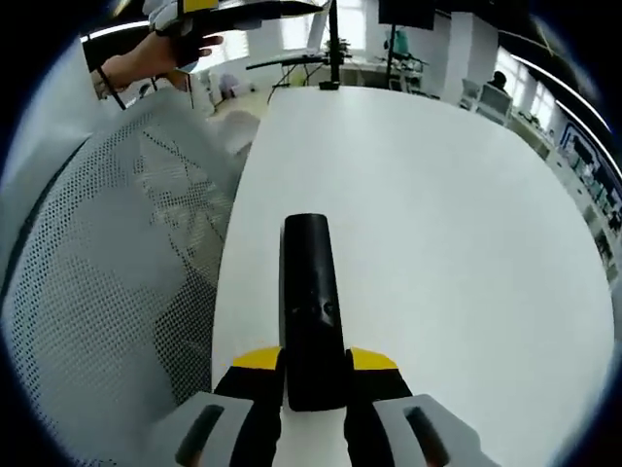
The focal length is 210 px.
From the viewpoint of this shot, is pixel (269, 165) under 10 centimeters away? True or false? False.
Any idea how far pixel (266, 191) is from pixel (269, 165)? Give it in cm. Approx. 5.2 centimeters.
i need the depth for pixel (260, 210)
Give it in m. Approx. 0.208 meters.
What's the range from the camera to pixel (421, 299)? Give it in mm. Approx. 150 millimeters.
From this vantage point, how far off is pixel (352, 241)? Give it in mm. Approx. 183 millimeters.
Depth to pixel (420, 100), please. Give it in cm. Approx. 47.5 centimeters.
